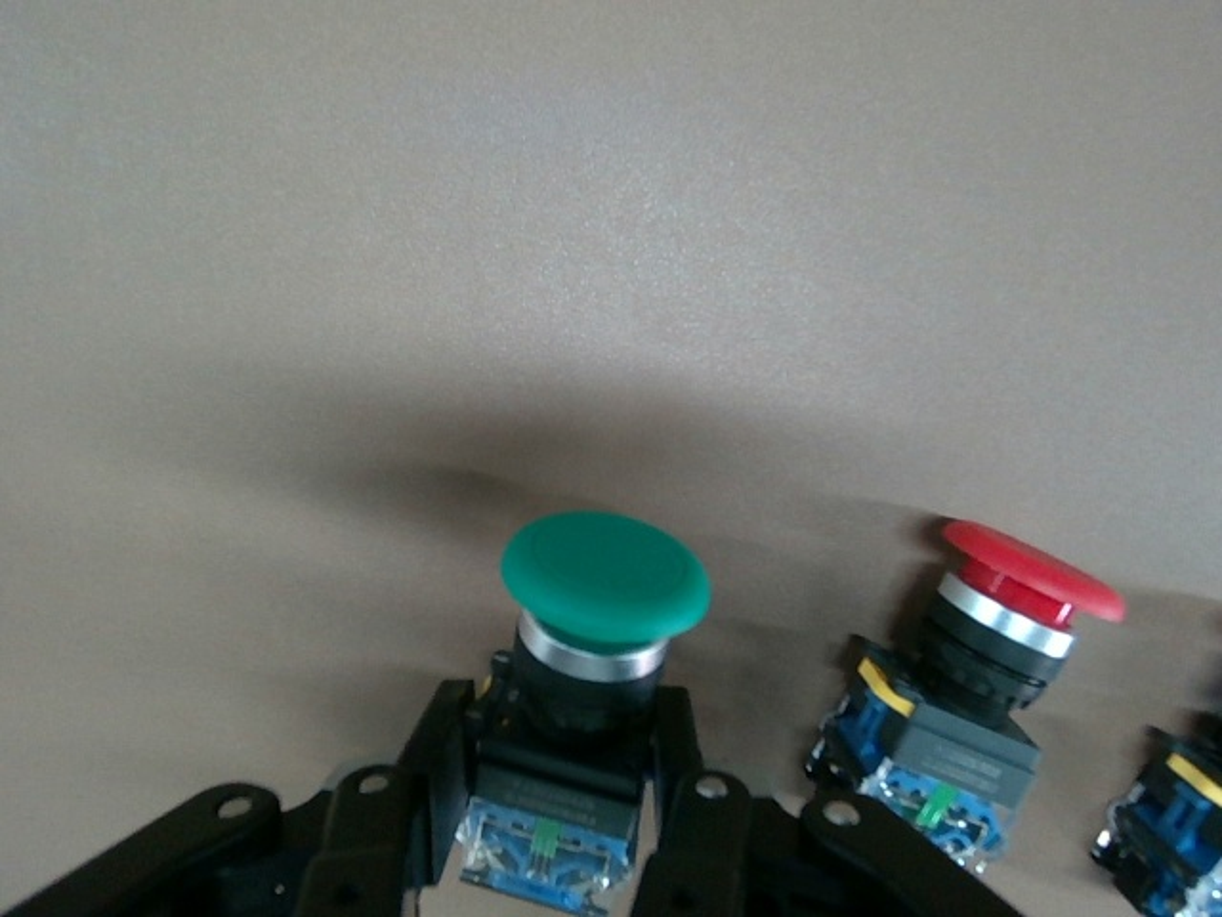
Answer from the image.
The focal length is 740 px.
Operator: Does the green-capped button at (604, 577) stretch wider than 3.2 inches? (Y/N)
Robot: N
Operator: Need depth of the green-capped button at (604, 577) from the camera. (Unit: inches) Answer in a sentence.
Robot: The estimated depth of the green-capped button at (604, 577) from the camera is 5.4 inches.
